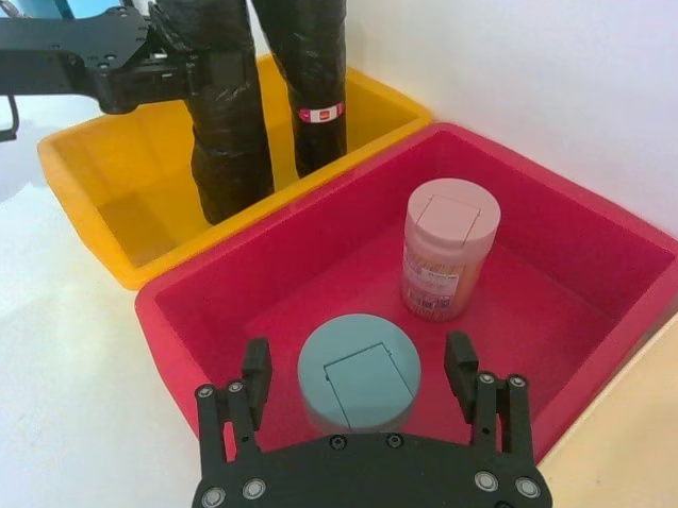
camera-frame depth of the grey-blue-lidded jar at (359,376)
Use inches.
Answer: ~6 inches.
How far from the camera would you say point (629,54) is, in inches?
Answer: ~8 inches.
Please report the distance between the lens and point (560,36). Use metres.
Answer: ~0.22 metres.
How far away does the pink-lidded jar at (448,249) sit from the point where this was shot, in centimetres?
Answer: ~22 centimetres.
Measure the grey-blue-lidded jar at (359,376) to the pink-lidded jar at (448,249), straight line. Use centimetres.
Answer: ~9 centimetres.
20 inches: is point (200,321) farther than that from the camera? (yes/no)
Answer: No.
